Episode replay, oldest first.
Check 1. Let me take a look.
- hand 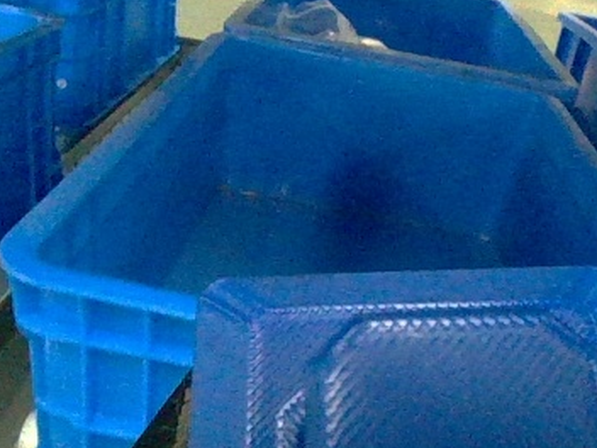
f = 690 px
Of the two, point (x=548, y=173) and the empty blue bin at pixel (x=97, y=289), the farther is point (x=548, y=173).
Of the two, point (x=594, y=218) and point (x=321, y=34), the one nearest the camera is point (x=594, y=218).
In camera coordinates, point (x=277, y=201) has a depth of 692 millimetres.
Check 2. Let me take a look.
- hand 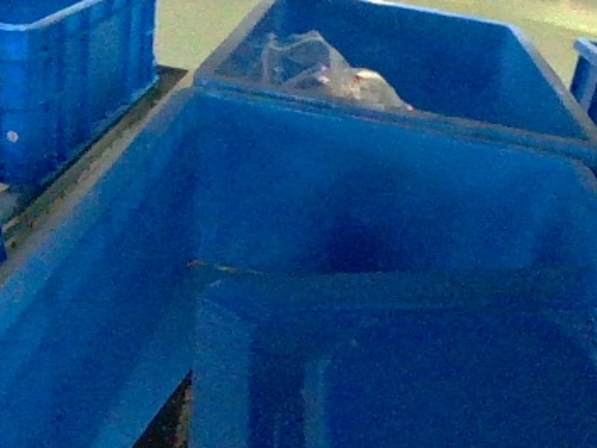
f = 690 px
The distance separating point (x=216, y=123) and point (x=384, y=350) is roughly 493 millimetres.
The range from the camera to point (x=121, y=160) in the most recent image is 411 millimetres.
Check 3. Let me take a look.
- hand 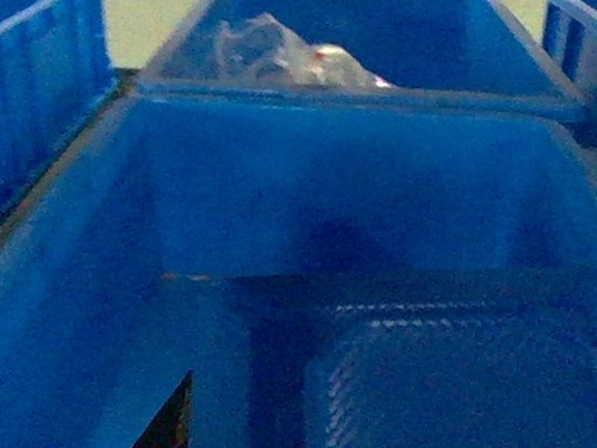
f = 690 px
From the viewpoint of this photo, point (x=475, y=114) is 496 millimetres away.
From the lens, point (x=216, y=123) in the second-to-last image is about 545 millimetres away.
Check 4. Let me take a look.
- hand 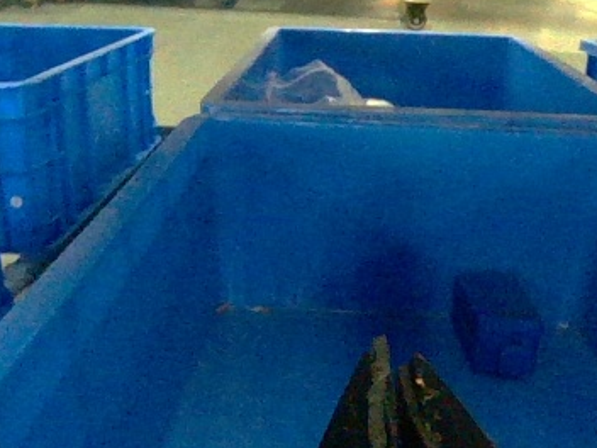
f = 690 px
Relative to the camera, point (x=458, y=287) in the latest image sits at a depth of 511 millimetres.
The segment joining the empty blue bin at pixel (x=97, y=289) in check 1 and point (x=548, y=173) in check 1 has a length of 414 millimetres.
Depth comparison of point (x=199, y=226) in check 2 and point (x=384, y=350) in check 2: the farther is point (x=199, y=226) in check 2.
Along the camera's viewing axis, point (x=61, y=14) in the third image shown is 792 millimetres out.
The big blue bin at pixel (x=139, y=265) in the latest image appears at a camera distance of 344 millimetres.
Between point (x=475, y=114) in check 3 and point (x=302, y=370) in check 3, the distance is 459 millimetres.
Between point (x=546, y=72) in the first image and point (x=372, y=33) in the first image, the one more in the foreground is point (x=546, y=72) in the first image.
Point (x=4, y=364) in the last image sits 212 millimetres from the camera.
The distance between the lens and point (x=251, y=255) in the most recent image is 534 millimetres.
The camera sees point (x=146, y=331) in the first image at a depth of 265 millimetres.
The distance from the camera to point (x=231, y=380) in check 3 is 66 millimetres.
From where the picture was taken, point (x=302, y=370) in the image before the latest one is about 66 millimetres away.
